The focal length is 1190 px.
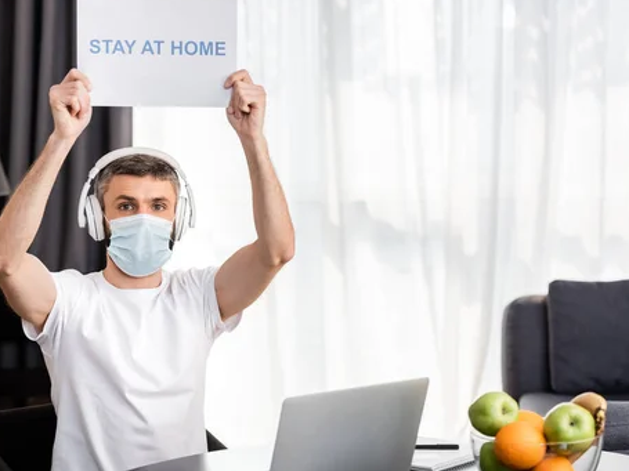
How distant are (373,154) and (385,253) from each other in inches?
14.9

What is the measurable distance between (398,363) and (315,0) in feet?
4.63

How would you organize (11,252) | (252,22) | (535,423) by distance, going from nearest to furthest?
(535,423), (11,252), (252,22)

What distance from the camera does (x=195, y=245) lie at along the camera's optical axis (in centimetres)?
444

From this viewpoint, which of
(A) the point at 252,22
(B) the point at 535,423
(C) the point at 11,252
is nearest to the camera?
(B) the point at 535,423

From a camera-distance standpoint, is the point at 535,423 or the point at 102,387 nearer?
the point at 535,423

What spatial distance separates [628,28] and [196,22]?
2.80 meters

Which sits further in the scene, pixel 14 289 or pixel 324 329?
pixel 324 329

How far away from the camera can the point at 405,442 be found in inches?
72.9

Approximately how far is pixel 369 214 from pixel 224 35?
2.42 meters

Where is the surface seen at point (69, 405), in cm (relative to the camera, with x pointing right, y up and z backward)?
(-47, -33, -229)

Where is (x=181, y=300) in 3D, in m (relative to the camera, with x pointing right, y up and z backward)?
(-0.27, -0.13, -2.39)

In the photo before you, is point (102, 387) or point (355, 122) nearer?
point (102, 387)

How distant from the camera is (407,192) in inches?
177

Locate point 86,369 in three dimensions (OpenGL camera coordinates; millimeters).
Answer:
(-443, -261, -2294)

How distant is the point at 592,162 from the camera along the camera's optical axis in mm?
4534

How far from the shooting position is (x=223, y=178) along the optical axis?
4.45 m

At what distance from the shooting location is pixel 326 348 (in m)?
4.52

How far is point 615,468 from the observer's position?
1.98 metres

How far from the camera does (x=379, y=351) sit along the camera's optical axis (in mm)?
4529

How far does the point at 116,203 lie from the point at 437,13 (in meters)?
2.34

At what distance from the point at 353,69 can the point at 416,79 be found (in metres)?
0.24

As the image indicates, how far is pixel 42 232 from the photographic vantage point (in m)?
4.24
